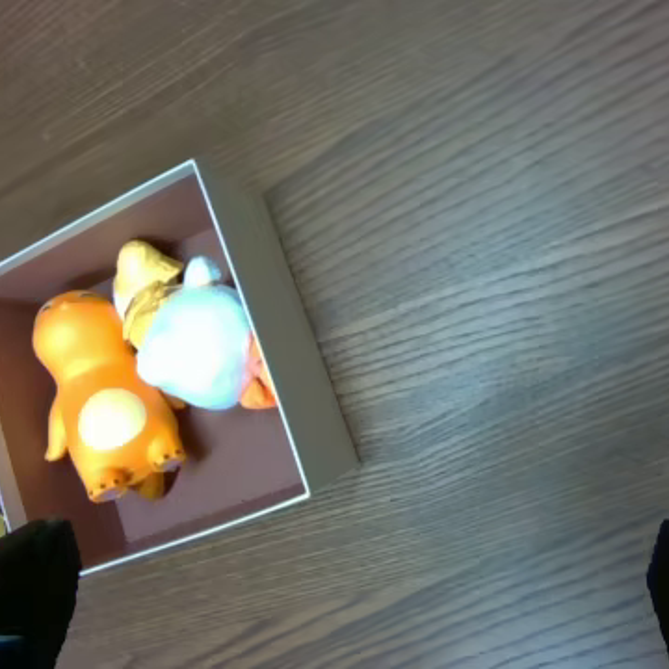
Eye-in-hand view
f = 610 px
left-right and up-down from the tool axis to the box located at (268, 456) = Left 6 centimetres / down 17 centimetres
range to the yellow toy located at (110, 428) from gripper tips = 31 centimetres
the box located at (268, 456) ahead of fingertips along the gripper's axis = 26 centimetres
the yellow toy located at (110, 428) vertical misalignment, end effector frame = Down 14 centimetres
